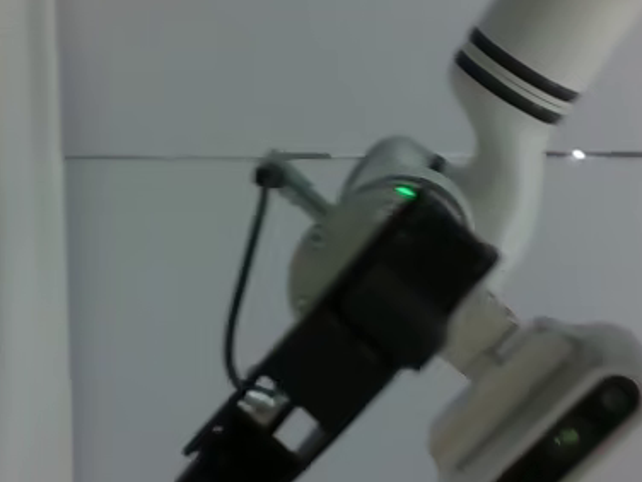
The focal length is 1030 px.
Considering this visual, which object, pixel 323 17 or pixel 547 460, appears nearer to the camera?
pixel 547 460

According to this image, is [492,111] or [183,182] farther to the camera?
[183,182]

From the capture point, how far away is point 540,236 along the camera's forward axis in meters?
0.86

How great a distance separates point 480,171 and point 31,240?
1.077 feet

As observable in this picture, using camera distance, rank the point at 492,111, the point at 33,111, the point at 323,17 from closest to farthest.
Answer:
the point at 492,111 → the point at 33,111 → the point at 323,17

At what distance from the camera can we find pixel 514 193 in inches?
17.60

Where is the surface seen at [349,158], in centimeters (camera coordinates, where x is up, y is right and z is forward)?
(6.7, 2.3, 83.9)

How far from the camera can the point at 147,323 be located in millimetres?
854

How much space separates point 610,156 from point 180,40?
0.36m

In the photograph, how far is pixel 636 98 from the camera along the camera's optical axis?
847 mm

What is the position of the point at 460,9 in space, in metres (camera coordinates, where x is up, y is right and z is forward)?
(0.183, 0.110, 0.822)

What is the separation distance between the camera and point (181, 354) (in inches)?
33.92

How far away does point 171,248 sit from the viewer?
2.765ft

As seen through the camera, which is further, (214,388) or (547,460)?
(214,388)

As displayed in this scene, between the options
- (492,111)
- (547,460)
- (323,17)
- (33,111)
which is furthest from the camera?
(323,17)

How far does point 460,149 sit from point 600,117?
11.6cm

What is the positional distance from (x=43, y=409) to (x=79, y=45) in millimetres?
284

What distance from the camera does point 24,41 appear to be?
0.63 metres

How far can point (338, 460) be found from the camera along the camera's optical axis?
0.89 meters

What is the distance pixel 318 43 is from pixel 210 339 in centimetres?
25.8

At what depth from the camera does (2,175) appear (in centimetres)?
57.0

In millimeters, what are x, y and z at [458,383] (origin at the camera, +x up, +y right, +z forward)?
(-122, 117, 885)

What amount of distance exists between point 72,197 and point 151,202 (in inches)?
2.45
